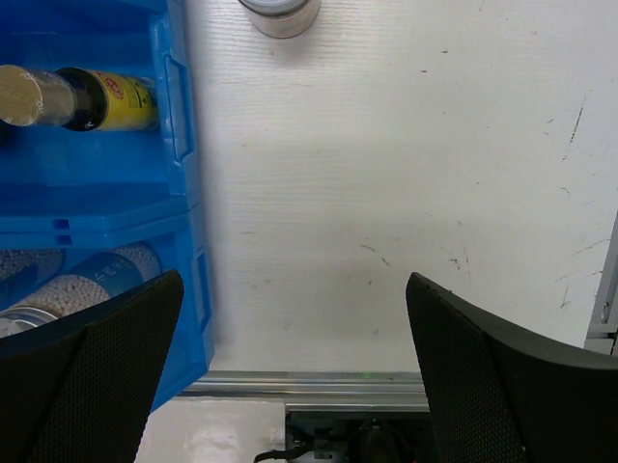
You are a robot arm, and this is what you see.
(1) Am I to the right of the blue bin at 82,192, meaning I should slide left?
a) Yes b) No
Solution: a
(2) Tool tip moves 2 inches along its heading. Still short of the blue bin at 82,192 afterwards?
a) Yes b) No
Solution: a
